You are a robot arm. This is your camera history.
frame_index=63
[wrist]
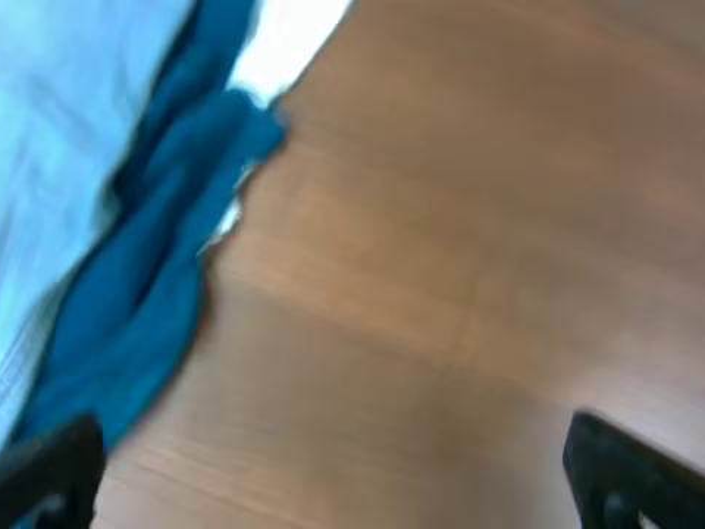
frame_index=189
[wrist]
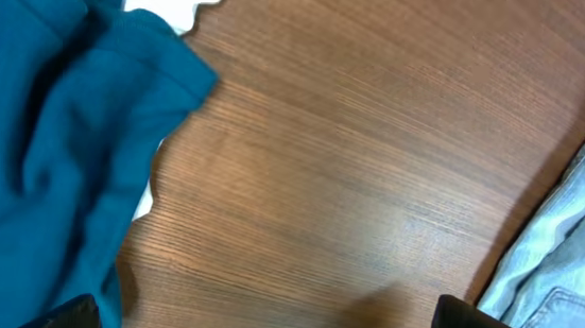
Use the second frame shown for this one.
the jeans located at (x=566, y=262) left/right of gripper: Right.
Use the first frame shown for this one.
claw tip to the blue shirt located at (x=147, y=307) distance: 0.251m.
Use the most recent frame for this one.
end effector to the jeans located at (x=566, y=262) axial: 0.191m.
